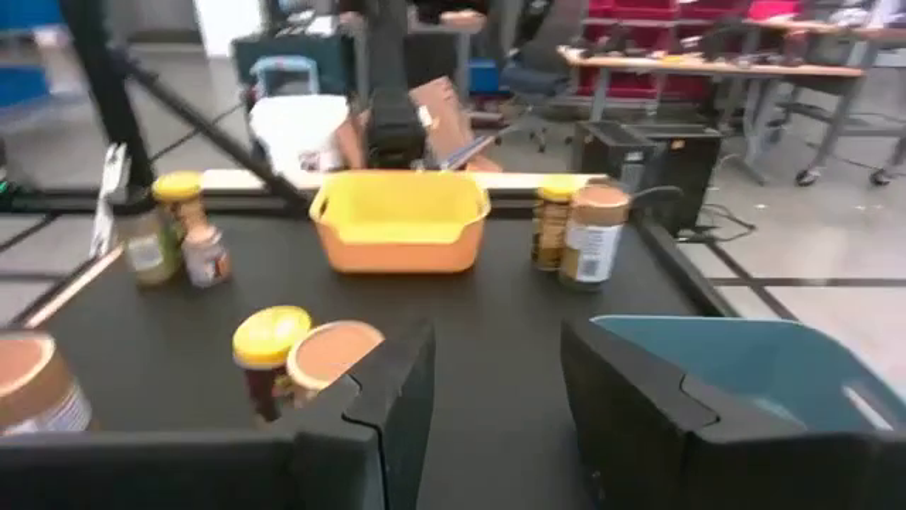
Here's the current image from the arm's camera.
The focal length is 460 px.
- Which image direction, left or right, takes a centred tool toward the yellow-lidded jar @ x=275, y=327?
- left
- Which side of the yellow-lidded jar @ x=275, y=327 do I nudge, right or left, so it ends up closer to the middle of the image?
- left
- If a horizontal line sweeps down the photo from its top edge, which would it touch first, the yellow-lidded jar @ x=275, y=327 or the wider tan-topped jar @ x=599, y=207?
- the wider tan-topped jar
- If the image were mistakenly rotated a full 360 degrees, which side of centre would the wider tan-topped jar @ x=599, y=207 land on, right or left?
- right
